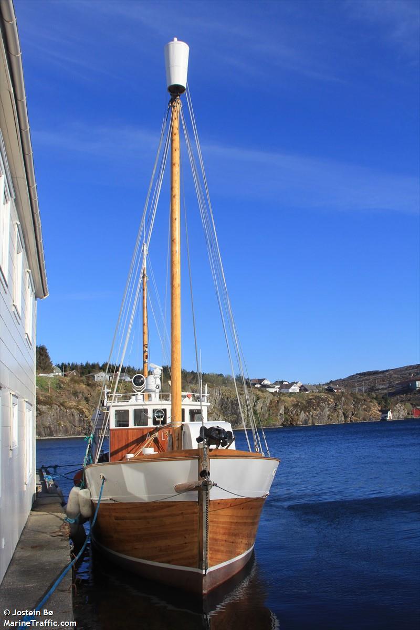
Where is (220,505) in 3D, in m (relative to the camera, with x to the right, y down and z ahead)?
(0.21, 3.79, 10.87)

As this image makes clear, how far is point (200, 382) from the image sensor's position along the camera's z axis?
10.4 metres

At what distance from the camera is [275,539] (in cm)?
1802

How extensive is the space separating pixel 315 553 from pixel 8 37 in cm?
1497

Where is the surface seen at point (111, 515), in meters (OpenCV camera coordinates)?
(-2.23, 4.52, 12.31)

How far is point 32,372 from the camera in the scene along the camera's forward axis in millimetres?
17094

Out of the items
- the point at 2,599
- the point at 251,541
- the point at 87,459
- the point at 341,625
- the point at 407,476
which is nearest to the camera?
the point at 2,599

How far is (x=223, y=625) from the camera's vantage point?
1019 cm

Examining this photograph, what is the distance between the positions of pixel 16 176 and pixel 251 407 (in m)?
7.07

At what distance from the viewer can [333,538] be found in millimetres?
17812

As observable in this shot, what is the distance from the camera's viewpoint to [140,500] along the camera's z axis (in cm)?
1120

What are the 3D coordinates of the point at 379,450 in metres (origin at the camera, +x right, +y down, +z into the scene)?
(17.10, 13.65, 55.28)

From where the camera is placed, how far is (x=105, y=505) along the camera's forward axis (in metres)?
12.5

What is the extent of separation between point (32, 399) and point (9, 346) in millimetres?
7980

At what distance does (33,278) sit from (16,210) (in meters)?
5.19

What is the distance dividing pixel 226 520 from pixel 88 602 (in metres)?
3.60

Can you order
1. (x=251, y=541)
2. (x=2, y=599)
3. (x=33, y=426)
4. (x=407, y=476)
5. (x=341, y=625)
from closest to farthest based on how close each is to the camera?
1. (x=2, y=599)
2. (x=341, y=625)
3. (x=251, y=541)
4. (x=33, y=426)
5. (x=407, y=476)

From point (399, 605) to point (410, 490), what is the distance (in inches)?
658

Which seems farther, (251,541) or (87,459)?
(87,459)

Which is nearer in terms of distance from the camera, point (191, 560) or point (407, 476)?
point (191, 560)

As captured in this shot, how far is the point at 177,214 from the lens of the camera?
13.4m

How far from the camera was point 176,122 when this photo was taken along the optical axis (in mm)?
13812

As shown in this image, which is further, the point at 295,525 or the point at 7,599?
the point at 295,525
